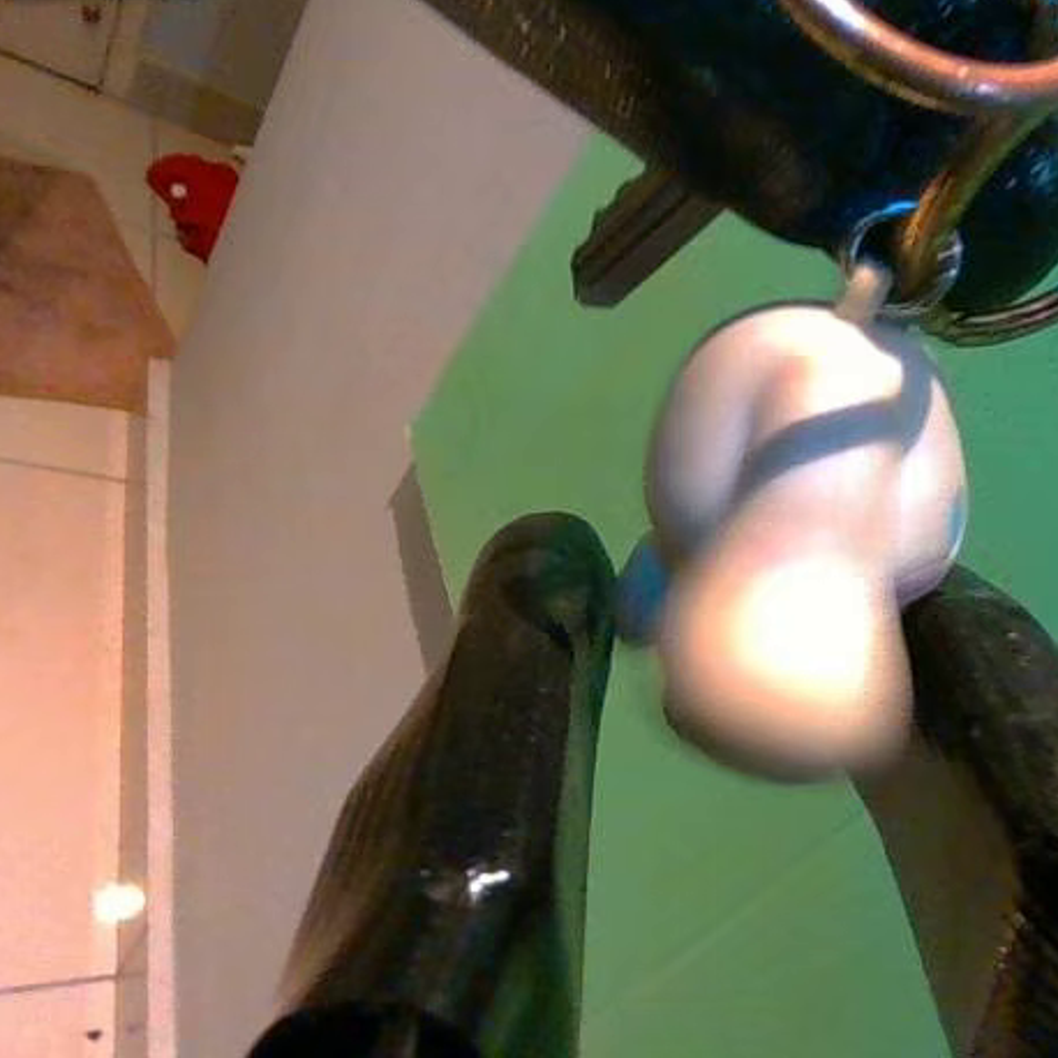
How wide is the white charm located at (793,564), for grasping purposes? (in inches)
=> 1.0 in
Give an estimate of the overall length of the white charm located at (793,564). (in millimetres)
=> 36 mm
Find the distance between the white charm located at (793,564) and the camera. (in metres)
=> 0.068 m
